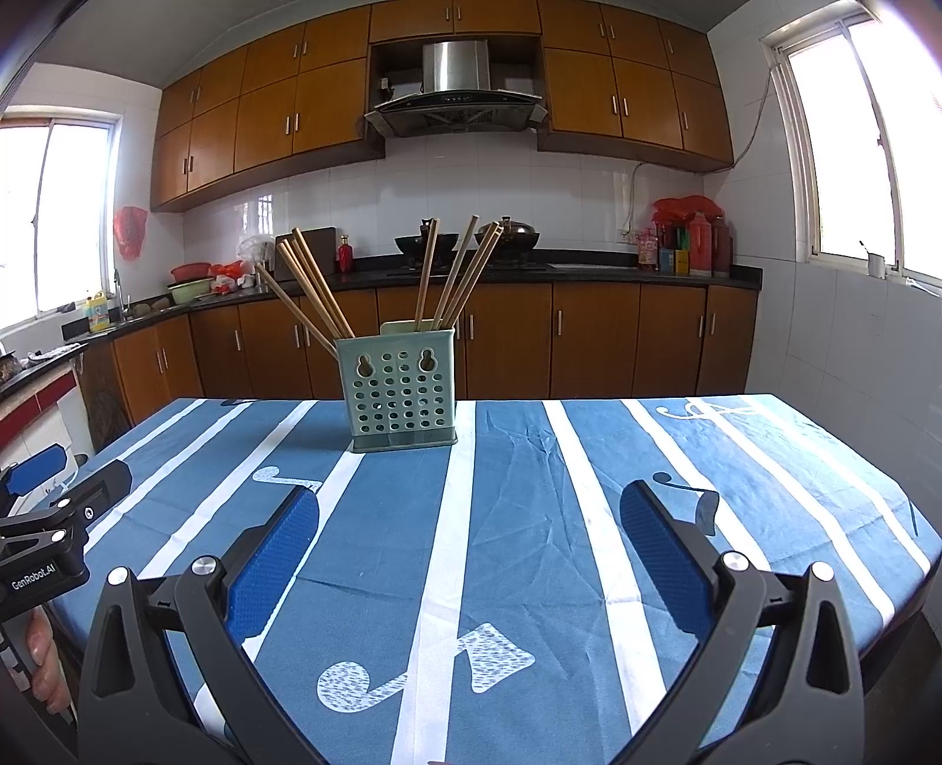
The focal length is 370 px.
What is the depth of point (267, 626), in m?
0.19
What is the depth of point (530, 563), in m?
0.26
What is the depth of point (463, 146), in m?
1.78
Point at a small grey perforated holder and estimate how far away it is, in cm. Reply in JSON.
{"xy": [397, 375], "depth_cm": 40.1}
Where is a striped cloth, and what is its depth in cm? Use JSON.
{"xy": [469, 606], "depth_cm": 22.1}
